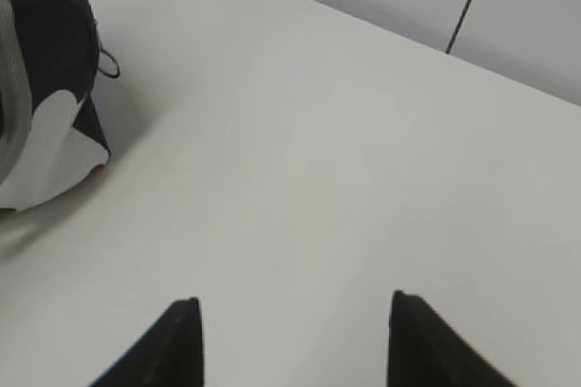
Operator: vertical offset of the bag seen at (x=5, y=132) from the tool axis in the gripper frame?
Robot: The gripper should go 36 millimeters down.
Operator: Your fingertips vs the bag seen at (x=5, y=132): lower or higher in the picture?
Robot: The fingertips are lower in the picture.
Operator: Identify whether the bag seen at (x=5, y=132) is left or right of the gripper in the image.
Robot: Should be left.
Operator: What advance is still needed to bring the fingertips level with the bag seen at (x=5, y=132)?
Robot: Looks like 265 millimeters.
